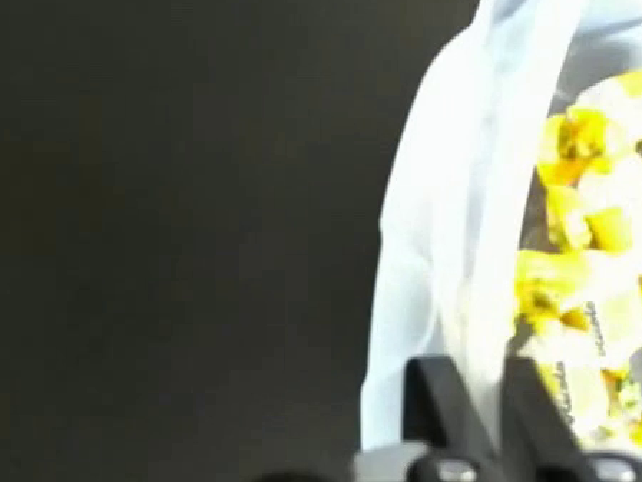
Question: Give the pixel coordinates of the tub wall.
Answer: (x=465, y=180)

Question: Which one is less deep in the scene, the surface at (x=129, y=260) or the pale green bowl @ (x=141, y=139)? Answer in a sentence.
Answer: I don't see any pale green bowl in this image.

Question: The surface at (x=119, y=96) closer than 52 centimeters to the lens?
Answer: Yes

